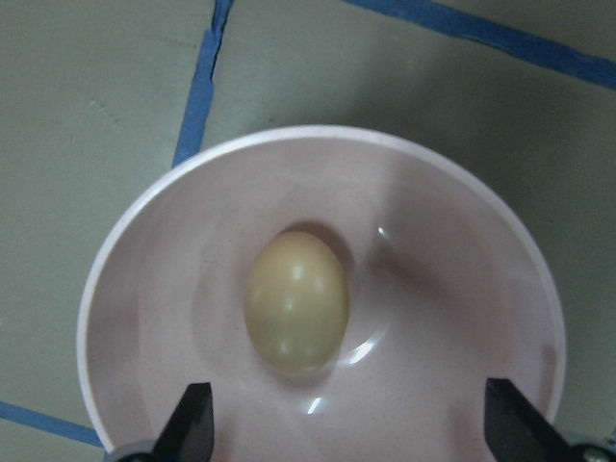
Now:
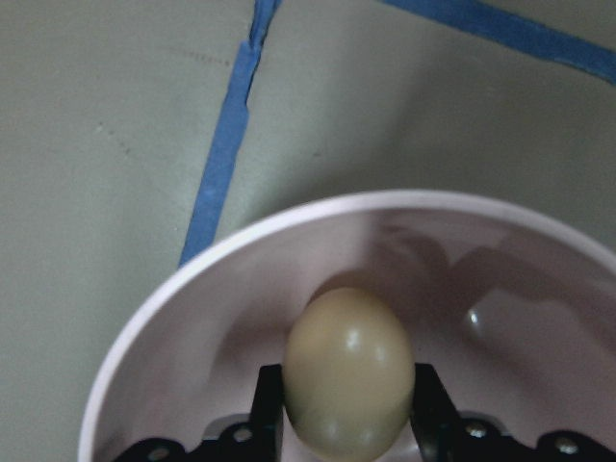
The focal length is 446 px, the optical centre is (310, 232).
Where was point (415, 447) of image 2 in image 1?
[361, 364]
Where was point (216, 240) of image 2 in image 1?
[191, 194]
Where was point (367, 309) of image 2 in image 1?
[310, 241]
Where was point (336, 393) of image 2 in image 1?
[284, 305]
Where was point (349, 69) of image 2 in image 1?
[295, 49]
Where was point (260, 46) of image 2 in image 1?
[221, 32]
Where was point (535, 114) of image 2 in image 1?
[448, 81]
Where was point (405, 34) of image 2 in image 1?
[339, 18]
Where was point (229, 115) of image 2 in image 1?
[198, 89]
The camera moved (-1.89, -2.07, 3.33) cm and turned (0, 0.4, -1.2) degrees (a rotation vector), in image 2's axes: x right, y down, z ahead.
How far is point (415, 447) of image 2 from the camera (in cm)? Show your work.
Same point in image 1: (361, 364)
Lens distortion: small
Without the rotation = (361, 364) rotated by (0, -0.4, 1.2) degrees = (355, 365)
Disparity in y = 365 - 447 = -82 px
Pixels from centre = 365 - 232 = 133 px
Depth = (focal length * move down - pixels from centre * move ahead) / disparity = (446 * (-2.07) - 133 * 3.33) / (-82) = (-923.22 - 442.89) / (-82) = -1366.11 / (-82) = 16.7 cm
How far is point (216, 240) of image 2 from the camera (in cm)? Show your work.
Same point in image 1: (191, 194)
Lens distortion: small
Without the rotation = (191, 194) rotated by (0, -0.4, 1.2) degrees = (188, 191)
Disparity in y = 191 - 240 = -49 px
Pixels from centre = 191 - 232 = -41 px
Depth = (focal length * move down - pixels from centre * move ahead) / disparity = (446 * (-2.07) - (-41) * 3.33) / (-49) = (-923.22 - (-136.53)) / (-49) = -786.69 / (-49) = 16.1 cm
